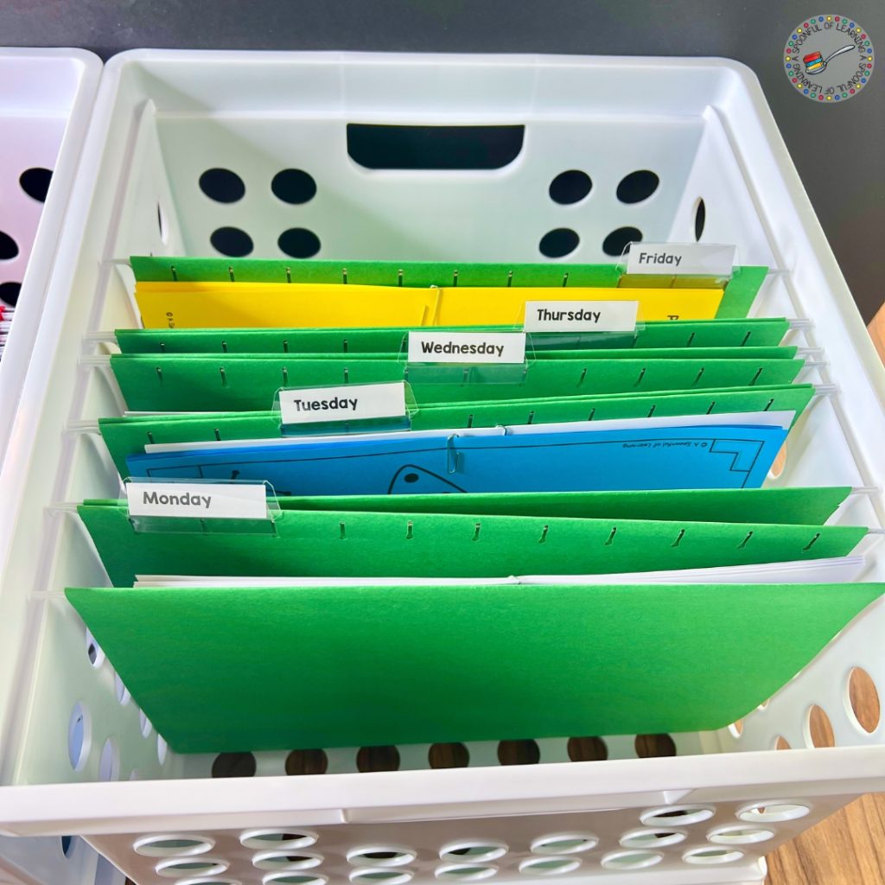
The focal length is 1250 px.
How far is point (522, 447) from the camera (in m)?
0.521
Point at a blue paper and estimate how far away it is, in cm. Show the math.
Location: (489, 460)
Opposite edges: (131, 469), (777, 451)
Apparent size = √((777 − 131)² + (469 − 451)²) = 646 px
Actual size ≈ 27.4 cm
Distance = focal length × actual size / apparent size = 1250 × 27.4 / 646 = 53.0 cm
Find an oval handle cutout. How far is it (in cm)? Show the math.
Location: (434, 146)
Opposite edges: (346, 146), (520, 146)
Apparent size = 520 − 346 = 174 px
Actual size ≈ 9.4 cm
Distance = focal length × actual size / apparent size = 1250 × 9.4 / 174 = 67.5 cm
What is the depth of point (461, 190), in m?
0.665
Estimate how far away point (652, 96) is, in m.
0.644
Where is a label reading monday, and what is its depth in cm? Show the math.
Location: (196, 500)
Opposite edges: (125, 496), (265, 502)
Apparent size = √((265 − 125)² + (502 − 496)²) = 140 px
Actual size ≈ 5.3 cm
Distance = focal length × actual size / apparent size = 1250 × 5.3 / 140 = 47.3 cm
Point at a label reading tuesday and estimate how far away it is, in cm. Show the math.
Location: (342, 403)
Opposite edges: (280, 407), (404, 398)
Apparent size = √((404 − 280)² + (407 − 398)²) = 124 px
Actual size ≈ 5.0 cm
Distance = focal length × actual size / apparent size = 1250 × 5.0 / 124 = 50.4 cm
